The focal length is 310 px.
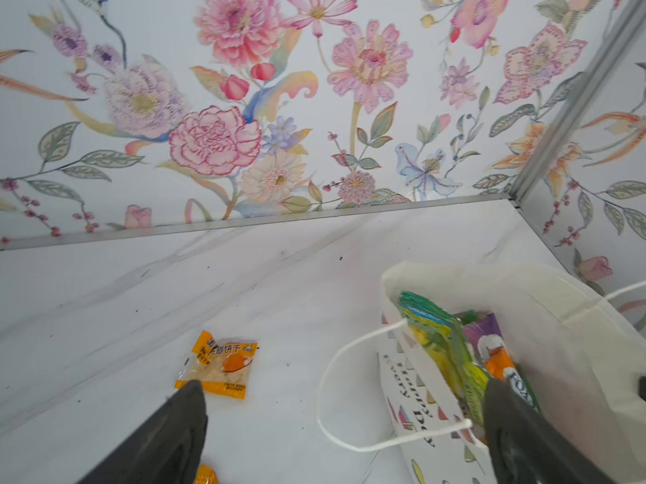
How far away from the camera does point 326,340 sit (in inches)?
20.33

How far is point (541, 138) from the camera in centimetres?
70.9

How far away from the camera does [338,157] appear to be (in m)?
0.645

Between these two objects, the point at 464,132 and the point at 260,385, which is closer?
the point at 260,385

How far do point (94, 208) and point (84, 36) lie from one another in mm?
290

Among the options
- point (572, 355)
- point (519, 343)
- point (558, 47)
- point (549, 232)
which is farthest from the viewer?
point (549, 232)

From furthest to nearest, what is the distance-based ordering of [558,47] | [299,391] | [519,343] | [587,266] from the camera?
[587,266], [558,47], [299,391], [519,343]

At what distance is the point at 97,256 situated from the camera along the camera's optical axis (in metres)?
0.585

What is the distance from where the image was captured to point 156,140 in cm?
54.0

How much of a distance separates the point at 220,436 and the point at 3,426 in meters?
0.260

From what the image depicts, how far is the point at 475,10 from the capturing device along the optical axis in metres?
0.481

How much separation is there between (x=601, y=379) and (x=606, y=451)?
56mm

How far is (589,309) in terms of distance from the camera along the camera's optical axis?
0.281m

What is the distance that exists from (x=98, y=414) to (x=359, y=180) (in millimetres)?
572

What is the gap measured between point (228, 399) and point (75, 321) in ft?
0.883

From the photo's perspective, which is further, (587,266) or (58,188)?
(587,266)

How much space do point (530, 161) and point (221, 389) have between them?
2.745 ft

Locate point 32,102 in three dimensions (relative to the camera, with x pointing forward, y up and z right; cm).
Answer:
(46.3, 18.7, -41.2)

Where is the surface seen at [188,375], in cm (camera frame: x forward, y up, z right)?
(45.5, -17.0, -18.4)

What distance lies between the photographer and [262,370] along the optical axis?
1.585 feet

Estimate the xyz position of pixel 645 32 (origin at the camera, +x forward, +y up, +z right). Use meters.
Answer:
(0.506, 0.363, 0.598)

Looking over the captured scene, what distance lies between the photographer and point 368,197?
2.445 ft

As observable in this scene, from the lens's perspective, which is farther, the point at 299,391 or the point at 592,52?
the point at 592,52
